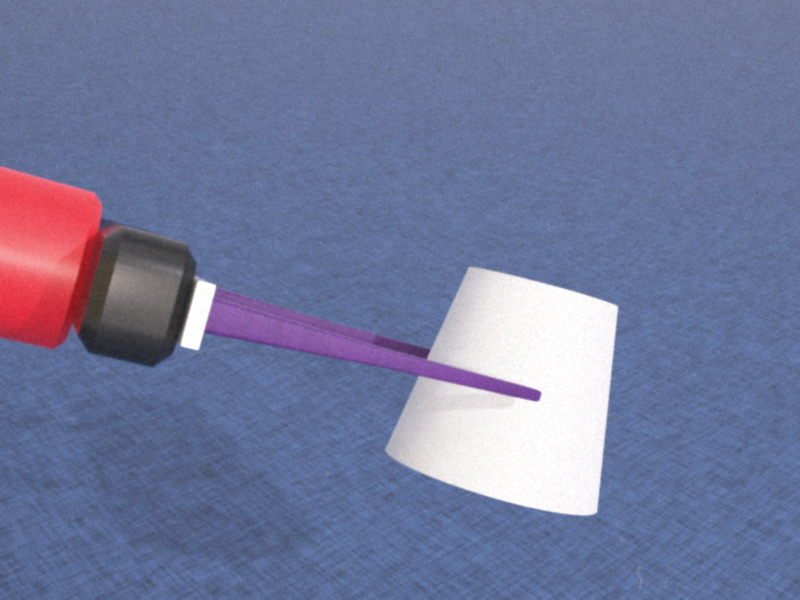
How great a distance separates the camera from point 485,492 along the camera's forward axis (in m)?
0.376

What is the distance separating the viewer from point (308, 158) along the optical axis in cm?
120.2

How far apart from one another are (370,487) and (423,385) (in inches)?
9.28

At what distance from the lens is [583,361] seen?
390 millimetres

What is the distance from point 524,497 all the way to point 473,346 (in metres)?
0.058

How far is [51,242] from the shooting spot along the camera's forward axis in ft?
1.085

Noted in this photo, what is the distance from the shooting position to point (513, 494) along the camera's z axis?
1.235 ft

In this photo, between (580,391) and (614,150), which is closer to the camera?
(580,391)

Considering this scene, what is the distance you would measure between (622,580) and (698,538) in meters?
0.064

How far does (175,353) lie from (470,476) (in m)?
0.432

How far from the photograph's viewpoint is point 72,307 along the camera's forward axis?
13.25 inches

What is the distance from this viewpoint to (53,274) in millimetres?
331

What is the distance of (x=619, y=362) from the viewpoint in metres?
0.784

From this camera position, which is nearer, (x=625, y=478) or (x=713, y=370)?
(x=625, y=478)

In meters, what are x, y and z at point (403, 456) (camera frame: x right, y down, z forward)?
(0.001, 0.059, 0.397)

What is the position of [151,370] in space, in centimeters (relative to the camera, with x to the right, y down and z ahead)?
(-17.6, 5.0, 74.2)

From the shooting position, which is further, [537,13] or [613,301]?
[537,13]
